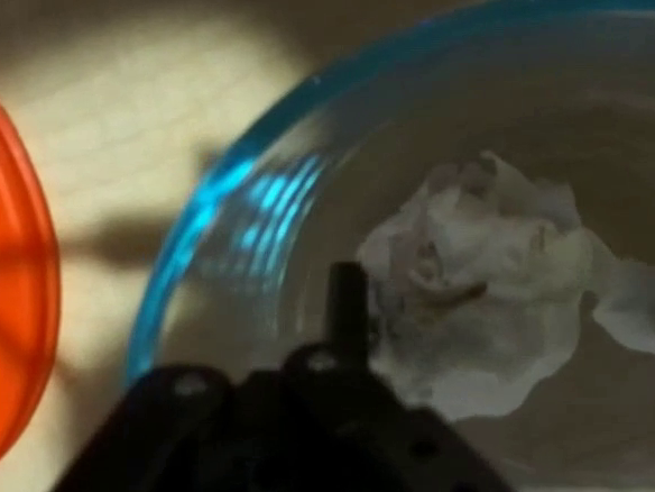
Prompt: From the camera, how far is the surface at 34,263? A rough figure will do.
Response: Somewhere near 21 cm.

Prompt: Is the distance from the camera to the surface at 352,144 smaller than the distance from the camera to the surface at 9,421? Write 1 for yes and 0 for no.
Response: 1

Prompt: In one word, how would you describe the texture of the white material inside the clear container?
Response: Crumpled

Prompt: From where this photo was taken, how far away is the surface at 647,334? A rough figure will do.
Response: It's 18 cm away.

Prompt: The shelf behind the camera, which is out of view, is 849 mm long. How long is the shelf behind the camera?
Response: The shelf behind the camera is 849 mm long.

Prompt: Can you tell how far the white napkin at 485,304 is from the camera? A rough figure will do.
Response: Close to 16 cm.

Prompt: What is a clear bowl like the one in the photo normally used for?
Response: Holding food

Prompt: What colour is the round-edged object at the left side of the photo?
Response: Orange-red

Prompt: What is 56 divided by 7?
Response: Eight

